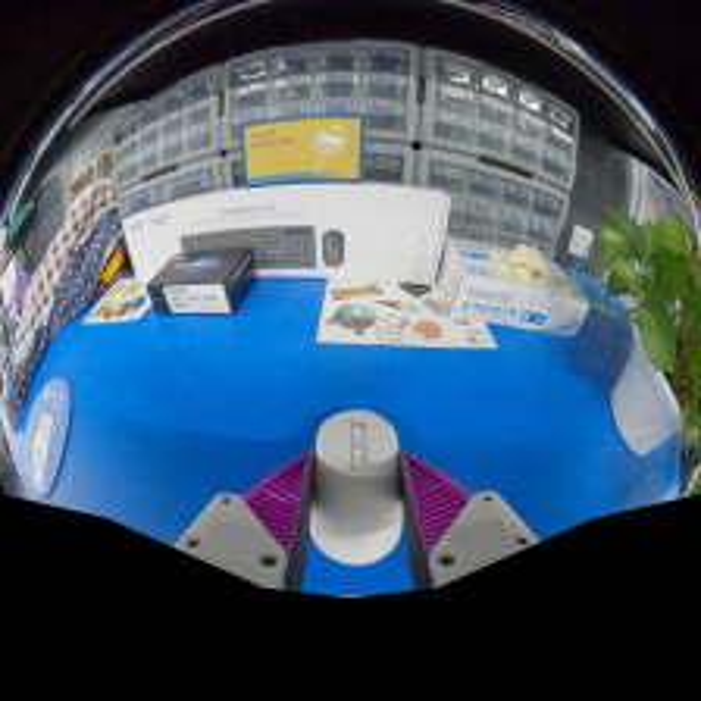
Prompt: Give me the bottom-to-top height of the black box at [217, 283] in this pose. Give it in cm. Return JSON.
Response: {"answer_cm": 5.3}

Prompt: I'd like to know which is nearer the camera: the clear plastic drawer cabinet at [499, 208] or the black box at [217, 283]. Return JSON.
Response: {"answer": "black box"}

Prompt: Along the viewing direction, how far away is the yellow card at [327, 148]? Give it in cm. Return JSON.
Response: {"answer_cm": 25.3}

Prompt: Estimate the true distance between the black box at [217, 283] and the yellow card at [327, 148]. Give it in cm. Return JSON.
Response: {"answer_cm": 20.5}

